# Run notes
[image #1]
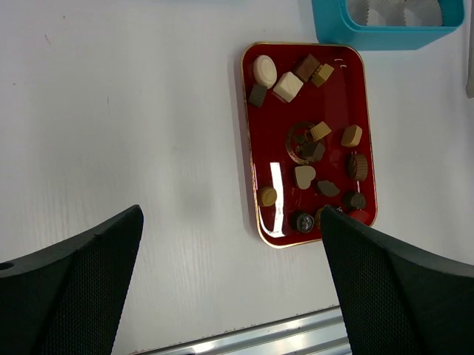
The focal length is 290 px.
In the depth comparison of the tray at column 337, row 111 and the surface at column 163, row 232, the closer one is the surface at column 163, row 232.
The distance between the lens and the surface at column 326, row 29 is 353 millimetres.
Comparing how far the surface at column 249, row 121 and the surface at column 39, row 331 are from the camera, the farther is the surface at column 249, row 121.
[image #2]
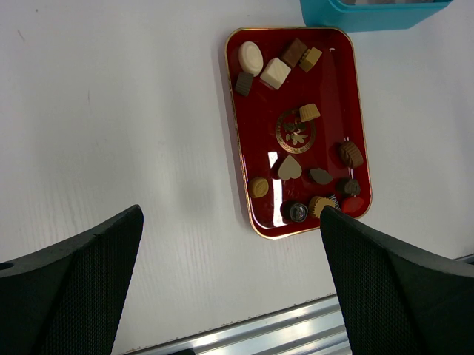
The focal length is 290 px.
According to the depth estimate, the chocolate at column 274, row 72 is 330 millimetres from the camera.
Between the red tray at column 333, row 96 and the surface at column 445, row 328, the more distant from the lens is the red tray at column 333, row 96.
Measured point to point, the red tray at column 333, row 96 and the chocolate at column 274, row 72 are 91 millimetres apart.
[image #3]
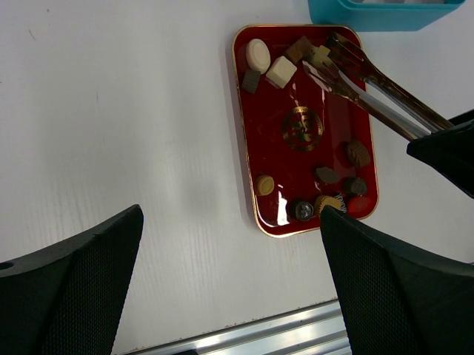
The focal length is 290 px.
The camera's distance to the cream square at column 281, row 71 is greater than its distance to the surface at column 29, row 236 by 50 millimetres.
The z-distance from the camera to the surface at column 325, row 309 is 362 millimetres.
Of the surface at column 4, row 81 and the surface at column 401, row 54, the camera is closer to the surface at column 4, row 81.
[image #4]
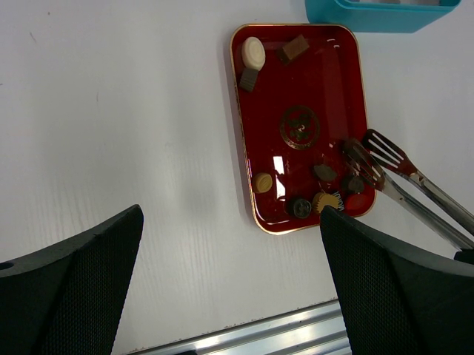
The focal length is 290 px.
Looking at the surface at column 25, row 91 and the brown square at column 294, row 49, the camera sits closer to the surface at column 25, row 91.
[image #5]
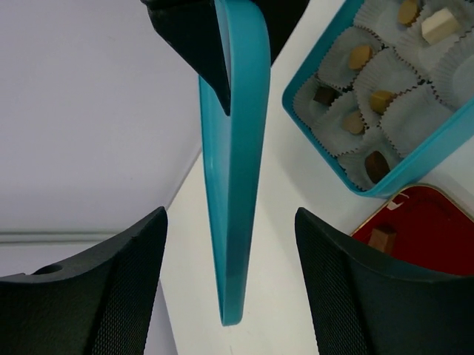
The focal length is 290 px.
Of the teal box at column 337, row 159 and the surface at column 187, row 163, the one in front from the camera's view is the teal box at column 337, row 159.
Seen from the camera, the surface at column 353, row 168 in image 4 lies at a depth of 371 millimetres.
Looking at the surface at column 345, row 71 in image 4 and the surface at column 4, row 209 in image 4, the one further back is the surface at column 345, row 71 in image 4.
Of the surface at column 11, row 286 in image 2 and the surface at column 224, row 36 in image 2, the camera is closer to the surface at column 11, row 286 in image 2.
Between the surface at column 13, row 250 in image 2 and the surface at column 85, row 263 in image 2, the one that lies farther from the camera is the surface at column 13, row 250 in image 2.
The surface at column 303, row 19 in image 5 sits 448 millimetres from the camera.
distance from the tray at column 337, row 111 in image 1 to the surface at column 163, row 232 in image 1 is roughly 263 millimetres
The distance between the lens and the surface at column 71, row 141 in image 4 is 290 millimetres.
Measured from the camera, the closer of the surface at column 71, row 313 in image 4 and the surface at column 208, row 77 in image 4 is the surface at column 71, row 313 in image 4.
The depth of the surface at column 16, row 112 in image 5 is 468 millimetres.
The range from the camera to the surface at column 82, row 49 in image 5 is 438 millimetres.
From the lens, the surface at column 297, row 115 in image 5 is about 390 millimetres away.
